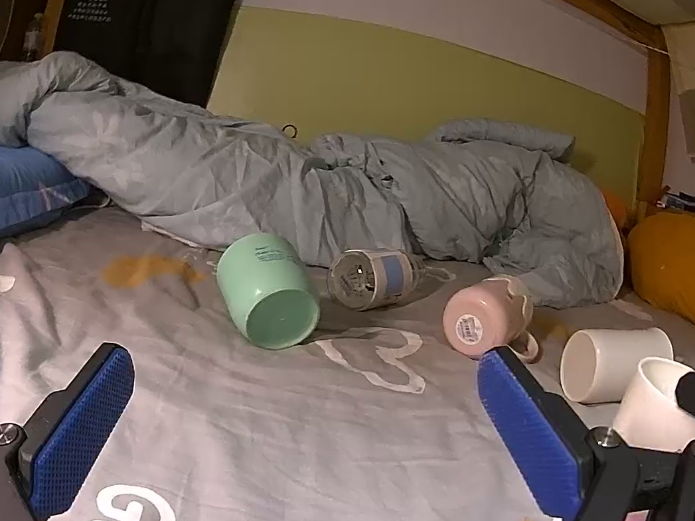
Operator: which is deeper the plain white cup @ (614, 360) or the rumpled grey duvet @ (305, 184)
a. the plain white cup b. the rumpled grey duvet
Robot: b
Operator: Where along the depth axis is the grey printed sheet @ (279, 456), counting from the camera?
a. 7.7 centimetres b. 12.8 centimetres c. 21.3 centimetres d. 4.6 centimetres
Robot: c
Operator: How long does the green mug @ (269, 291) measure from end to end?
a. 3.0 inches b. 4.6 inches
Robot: b
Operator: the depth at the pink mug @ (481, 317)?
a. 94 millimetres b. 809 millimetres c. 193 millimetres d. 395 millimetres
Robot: d
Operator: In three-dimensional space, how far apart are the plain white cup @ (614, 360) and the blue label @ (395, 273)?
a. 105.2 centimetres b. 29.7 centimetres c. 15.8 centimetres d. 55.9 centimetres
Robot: b
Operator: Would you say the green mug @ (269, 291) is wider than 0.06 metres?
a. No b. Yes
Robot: b
